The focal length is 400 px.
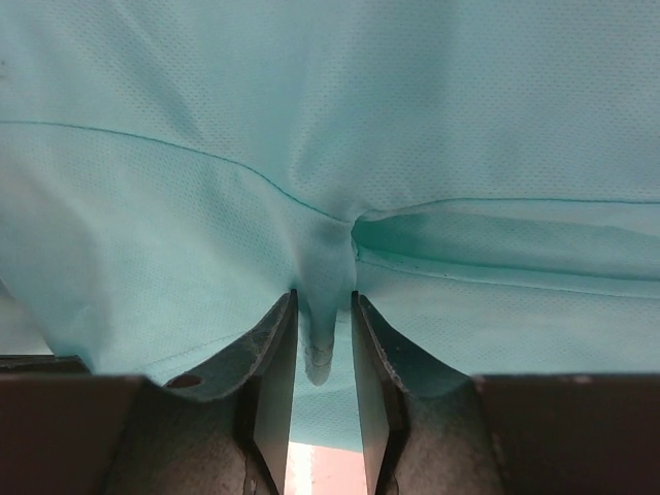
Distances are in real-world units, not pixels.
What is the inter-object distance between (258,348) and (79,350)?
0.135m

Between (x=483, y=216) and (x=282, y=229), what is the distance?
0.071 m

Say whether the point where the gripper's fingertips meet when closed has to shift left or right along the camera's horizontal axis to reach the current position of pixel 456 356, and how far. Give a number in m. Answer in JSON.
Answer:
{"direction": "right", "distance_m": 0.054}

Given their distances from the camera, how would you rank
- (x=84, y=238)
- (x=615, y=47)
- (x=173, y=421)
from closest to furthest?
(x=173, y=421), (x=615, y=47), (x=84, y=238)

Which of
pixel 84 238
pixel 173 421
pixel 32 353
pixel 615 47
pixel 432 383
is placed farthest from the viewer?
pixel 32 353

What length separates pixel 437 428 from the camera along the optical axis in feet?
0.150

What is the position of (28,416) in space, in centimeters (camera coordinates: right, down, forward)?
(-2.4, 1.3, 3.2)

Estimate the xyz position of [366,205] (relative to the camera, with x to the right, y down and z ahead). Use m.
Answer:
(0.013, -0.015, 0.138)

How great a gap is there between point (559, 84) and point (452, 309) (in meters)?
0.083

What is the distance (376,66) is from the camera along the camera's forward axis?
0.122 meters

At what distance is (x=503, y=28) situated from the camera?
0.379ft

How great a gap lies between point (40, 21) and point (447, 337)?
7.20 inches

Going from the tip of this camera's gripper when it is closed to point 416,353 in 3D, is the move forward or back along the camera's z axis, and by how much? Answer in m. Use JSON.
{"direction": "back", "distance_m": 0.058}

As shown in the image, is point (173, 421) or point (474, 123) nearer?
point (173, 421)

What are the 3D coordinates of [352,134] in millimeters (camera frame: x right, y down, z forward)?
(8, -37, 130)

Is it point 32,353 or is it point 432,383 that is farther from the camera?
point 32,353

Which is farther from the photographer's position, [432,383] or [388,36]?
[388,36]

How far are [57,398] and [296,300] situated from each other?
0.112m

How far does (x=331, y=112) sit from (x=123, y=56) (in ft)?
0.237

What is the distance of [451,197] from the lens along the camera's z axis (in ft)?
0.442

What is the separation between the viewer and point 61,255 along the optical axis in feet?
0.555

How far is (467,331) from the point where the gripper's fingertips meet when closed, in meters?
0.058

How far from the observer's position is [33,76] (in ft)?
0.467

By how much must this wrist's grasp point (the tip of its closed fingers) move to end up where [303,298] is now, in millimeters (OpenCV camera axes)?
(-7, -2, 6)

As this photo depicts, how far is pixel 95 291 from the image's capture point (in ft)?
0.571

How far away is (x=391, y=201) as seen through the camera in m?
0.137

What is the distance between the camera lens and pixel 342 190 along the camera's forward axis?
0.447ft
